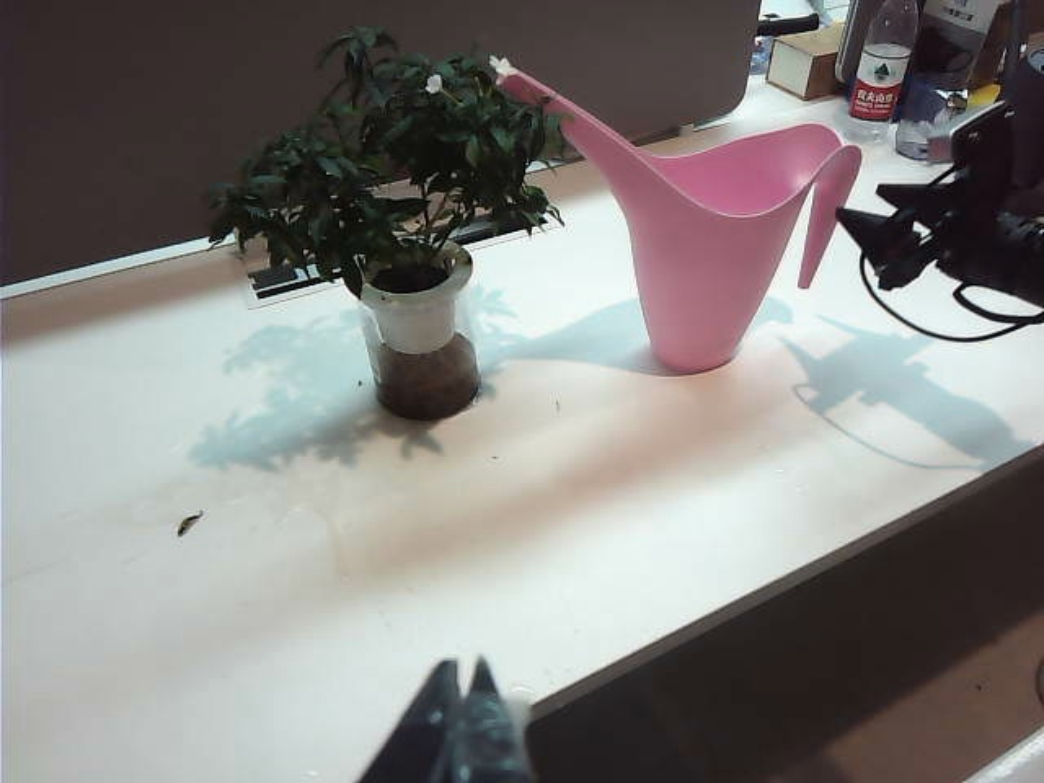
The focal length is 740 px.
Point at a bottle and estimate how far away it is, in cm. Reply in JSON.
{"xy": [893, 28], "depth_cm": 105.1}
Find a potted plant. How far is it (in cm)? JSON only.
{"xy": [418, 121], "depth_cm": 49.6}
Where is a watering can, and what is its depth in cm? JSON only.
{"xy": [712, 212], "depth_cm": 59.0}
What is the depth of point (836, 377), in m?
0.740
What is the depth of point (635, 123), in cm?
111.3
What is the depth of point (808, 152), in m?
0.675
